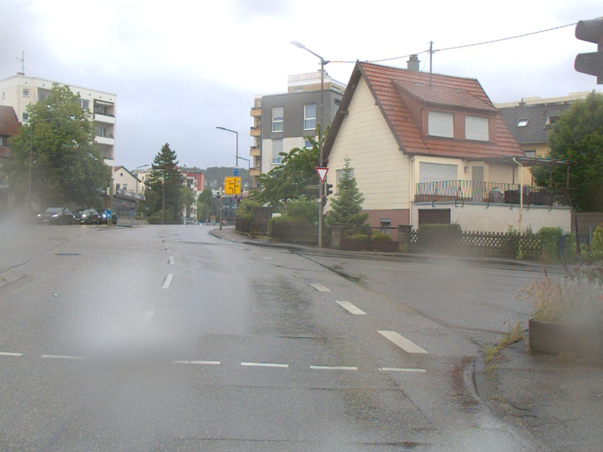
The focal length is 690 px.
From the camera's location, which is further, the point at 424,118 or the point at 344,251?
the point at 424,118

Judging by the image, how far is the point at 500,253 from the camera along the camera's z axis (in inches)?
1044

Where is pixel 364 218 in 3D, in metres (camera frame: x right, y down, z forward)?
(2.94, -0.35, 32.12)

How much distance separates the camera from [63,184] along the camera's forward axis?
238 feet

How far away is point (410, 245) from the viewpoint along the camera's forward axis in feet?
94.9

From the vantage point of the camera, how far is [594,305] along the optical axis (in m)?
7.49

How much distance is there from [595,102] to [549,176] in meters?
4.91

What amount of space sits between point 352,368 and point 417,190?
87.0 feet

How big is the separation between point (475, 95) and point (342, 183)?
36.3 feet

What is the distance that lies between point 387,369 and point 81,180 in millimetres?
68667

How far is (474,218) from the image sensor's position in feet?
100

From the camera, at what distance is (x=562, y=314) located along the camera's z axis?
753cm

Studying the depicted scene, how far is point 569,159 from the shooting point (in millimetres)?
40159

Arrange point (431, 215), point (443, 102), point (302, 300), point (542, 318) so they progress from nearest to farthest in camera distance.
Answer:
point (542, 318), point (302, 300), point (431, 215), point (443, 102)

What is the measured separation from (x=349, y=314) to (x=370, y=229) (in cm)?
1961

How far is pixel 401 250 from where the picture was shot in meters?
29.1

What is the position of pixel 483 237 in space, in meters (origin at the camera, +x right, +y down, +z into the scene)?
(8.06, 0.48, 30.86)

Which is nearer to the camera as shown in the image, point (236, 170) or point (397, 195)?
point (397, 195)

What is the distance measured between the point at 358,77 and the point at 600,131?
14.9 m

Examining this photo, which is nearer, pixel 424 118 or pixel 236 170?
pixel 424 118

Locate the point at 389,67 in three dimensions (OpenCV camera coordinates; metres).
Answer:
(4.67, -8.02, 36.75)

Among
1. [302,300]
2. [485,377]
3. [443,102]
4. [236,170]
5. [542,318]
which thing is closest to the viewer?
[485,377]

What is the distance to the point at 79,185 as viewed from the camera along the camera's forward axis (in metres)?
72.9
